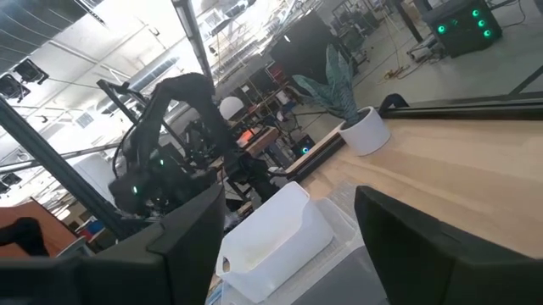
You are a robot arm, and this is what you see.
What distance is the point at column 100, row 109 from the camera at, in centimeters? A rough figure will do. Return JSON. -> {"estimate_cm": 409}
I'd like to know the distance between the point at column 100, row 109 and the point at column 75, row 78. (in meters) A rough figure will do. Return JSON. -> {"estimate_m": 0.70}
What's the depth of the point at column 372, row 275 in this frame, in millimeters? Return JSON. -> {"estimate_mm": 265}
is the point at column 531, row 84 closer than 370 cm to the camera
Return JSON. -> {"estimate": true}
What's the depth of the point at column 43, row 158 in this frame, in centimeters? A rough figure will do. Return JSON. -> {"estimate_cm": 64}
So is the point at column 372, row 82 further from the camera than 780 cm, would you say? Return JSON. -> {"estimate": false}
